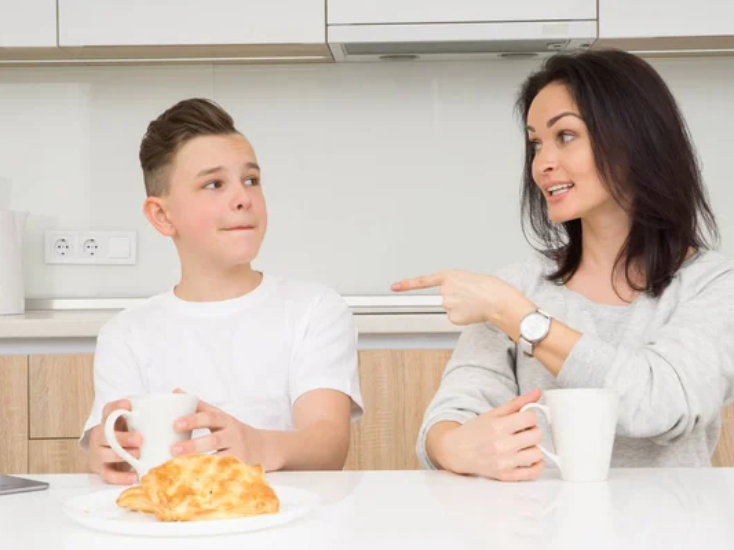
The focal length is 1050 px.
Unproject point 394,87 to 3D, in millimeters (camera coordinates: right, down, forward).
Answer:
(78, -533, 2988)

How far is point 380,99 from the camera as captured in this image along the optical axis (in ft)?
9.80

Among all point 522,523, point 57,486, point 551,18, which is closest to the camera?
point 522,523

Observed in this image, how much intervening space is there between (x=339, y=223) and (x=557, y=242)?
4.47 feet

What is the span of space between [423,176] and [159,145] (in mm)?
1416

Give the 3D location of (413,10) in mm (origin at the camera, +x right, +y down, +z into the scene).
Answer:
(117, -661, 2627)

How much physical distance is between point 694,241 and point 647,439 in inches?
11.7

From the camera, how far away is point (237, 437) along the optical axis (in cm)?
117

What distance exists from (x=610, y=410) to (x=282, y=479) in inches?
13.4

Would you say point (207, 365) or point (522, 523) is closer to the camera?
point (522, 523)

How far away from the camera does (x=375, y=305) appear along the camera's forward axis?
2918 mm

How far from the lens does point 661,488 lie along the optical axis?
0.98 metres

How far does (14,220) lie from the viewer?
279cm

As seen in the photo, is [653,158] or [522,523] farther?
[653,158]

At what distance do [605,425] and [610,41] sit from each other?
1869mm

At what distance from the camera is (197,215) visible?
1.57 metres

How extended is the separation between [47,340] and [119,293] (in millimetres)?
505

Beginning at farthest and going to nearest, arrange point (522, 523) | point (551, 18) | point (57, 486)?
point (551, 18) → point (57, 486) → point (522, 523)

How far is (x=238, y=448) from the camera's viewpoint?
1164 mm

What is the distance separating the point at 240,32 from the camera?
8.70 feet

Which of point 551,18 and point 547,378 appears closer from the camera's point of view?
point 547,378

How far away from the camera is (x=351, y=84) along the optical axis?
299 cm

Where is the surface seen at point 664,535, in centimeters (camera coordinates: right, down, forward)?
(22, 19, 78)
